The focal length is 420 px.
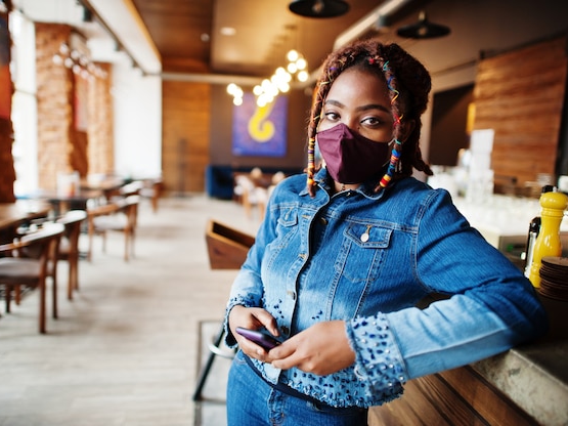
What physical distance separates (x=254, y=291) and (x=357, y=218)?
0.35 meters

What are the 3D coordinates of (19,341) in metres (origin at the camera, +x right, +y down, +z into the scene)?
(-1.98, 0.96, 3.12)

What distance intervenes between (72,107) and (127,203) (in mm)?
3760

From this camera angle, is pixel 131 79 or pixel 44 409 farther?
pixel 131 79

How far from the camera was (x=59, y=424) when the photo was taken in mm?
2240

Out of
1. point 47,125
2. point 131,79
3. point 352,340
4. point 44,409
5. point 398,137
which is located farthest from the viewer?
point 131,79

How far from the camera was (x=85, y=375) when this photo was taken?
2.72m

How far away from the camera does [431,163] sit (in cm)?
654

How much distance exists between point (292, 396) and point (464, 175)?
315 cm

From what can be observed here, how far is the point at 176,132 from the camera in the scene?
13.3 meters

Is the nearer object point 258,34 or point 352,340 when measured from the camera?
point 352,340

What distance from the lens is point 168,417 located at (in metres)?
2.37

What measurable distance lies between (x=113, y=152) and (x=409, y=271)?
45.0 ft

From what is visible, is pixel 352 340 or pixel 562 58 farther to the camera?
pixel 562 58

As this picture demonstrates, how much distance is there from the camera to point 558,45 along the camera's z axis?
3986mm

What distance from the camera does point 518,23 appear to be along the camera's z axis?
14.9ft

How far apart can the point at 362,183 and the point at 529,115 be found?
4204mm

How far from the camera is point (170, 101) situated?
13170 mm

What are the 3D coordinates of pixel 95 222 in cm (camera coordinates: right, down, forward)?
(-242, 12, 534)

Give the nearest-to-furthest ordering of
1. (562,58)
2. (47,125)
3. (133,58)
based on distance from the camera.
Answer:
(562,58) < (47,125) < (133,58)

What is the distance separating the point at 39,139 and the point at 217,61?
5397mm

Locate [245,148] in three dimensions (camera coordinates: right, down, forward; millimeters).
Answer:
(-1217, -1997, 13081)

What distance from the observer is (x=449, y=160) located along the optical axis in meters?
6.60
